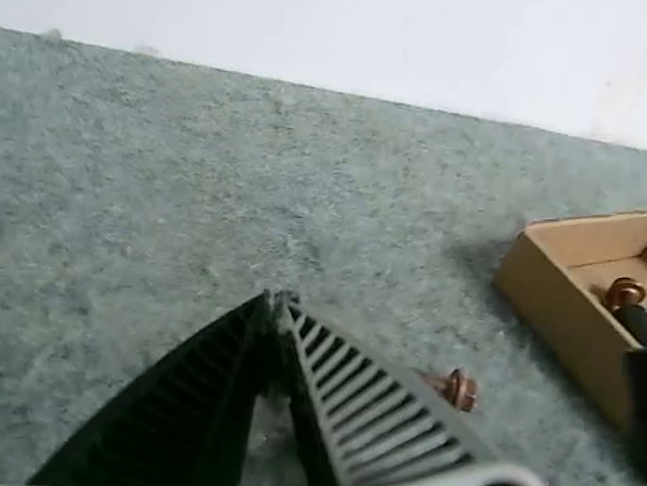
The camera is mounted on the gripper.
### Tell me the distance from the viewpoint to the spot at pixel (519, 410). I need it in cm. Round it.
29cm

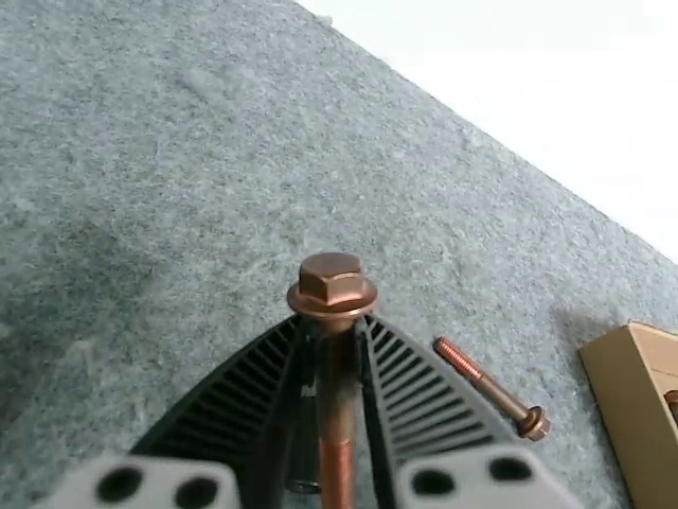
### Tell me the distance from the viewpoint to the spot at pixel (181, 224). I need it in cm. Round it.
22cm

